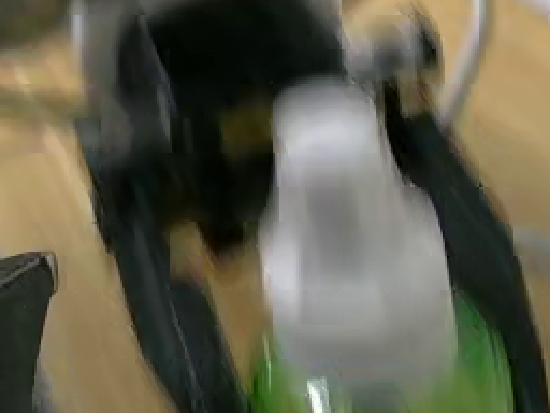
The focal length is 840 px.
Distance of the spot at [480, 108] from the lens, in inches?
15.8in
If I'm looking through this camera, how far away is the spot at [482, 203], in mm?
163mm
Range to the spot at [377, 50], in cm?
16.9cm
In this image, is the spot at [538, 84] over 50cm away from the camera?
no
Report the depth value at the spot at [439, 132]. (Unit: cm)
17.3cm
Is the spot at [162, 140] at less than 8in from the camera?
yes
